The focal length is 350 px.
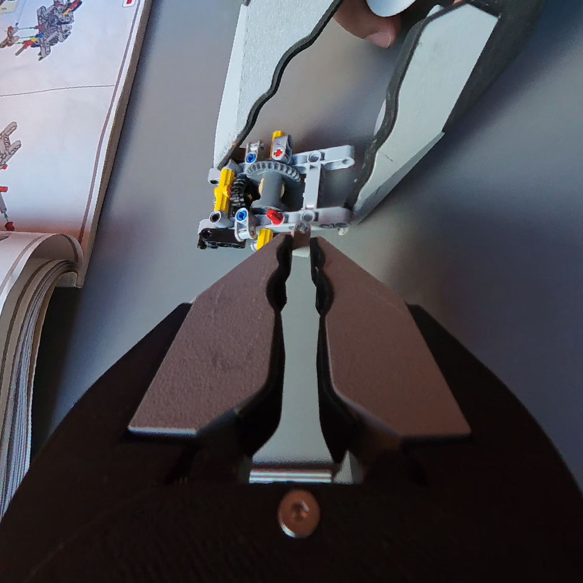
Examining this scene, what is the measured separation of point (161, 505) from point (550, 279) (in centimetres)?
17.8

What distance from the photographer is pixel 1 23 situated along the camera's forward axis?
0.886 feet

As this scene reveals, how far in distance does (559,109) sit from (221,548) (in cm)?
23.5

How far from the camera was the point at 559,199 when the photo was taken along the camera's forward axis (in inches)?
6.44

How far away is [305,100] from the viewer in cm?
20.5

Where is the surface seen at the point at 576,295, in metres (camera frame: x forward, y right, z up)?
(0.154, 0.130, -0.001)

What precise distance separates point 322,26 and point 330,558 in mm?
157

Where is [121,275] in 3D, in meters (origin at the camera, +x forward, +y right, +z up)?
(0.202, -0.097, 0.010)

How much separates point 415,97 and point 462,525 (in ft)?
0.468

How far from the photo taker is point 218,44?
0.749ft

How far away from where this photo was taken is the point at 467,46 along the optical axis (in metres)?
0.124

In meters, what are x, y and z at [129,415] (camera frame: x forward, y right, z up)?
(0.070, -0.031, -0.024)

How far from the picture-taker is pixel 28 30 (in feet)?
0.859

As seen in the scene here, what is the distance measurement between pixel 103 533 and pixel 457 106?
6.57 inches

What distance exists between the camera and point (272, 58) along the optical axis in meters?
0.131

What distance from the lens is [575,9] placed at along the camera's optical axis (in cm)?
18.4

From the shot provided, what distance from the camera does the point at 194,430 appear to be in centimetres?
6.7

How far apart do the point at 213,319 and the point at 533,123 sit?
196mm
